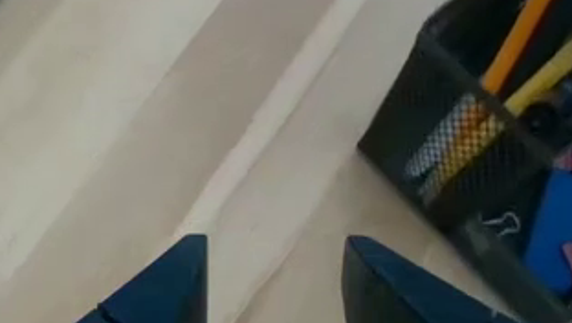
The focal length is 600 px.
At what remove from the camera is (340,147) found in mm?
273

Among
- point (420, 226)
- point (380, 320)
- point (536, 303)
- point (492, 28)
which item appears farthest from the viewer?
point (420, 226)

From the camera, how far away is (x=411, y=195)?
25.8cm

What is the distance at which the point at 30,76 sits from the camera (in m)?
0.27

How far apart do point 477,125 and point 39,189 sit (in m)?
0.18

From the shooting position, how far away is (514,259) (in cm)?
23.7

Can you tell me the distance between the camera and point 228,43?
0.945 feet

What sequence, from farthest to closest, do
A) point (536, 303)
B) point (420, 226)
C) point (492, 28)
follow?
point (420, 226) → point (536, 303) → point (492, 28)

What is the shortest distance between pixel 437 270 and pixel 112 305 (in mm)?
204

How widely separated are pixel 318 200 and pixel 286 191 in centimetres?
1.4

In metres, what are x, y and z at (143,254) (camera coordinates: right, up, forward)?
(-0.061, -0.040, 0.249)

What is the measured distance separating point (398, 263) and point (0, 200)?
0.21 metres

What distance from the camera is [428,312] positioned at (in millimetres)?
78

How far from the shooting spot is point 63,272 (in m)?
0.24

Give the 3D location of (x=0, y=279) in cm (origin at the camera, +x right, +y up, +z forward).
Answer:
(-12.1, -5.0, 24.0)

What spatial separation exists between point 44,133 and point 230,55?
95 millimetres

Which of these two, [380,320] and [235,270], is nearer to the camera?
[380,320]

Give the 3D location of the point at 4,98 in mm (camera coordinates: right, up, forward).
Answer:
(-133, 30, 269)

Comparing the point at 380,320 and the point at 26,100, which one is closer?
the point at 380,320

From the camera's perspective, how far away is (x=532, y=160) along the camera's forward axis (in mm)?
183

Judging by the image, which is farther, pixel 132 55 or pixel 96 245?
pixel 132 55

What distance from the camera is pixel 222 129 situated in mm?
272

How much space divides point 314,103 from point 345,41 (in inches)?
1.47
